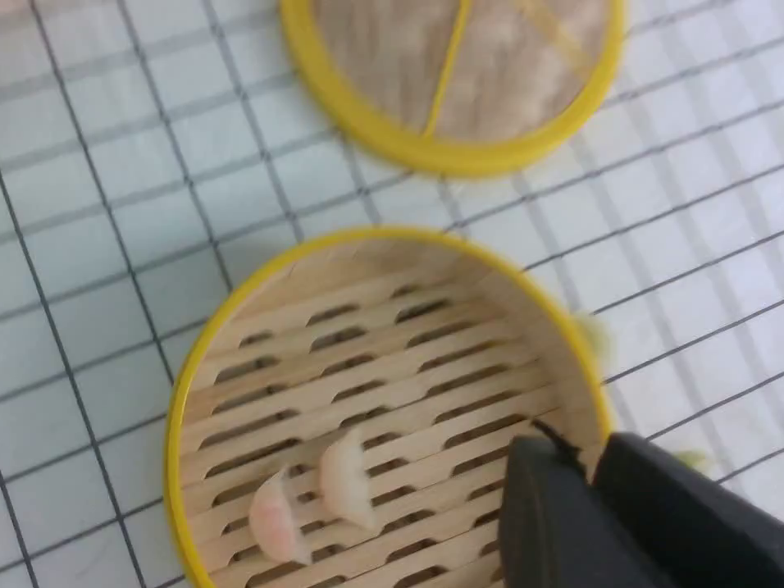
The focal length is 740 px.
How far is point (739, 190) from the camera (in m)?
0.494
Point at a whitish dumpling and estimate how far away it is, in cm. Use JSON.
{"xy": [272, 521], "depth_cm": 36.6}
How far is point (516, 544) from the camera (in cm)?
10.6
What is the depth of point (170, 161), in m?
0.438
